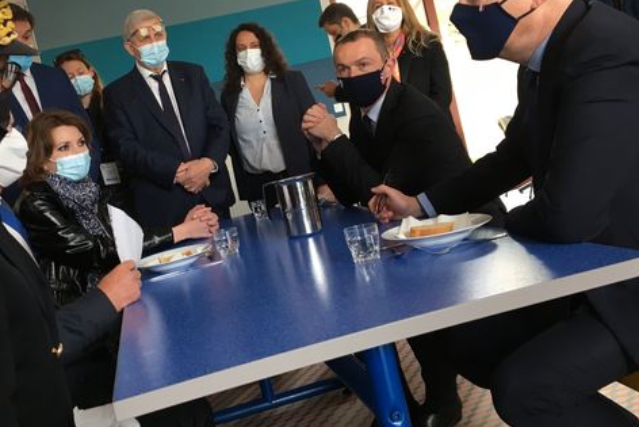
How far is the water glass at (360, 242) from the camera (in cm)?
150.1
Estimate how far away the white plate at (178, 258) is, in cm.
196.6
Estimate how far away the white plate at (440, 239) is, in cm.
144.5
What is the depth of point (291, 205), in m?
1.997
